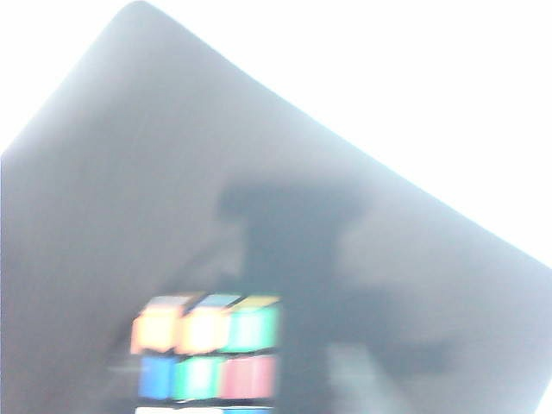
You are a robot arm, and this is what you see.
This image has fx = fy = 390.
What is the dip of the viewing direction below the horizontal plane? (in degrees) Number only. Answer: 83
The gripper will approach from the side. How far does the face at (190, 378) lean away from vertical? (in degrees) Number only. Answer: 87
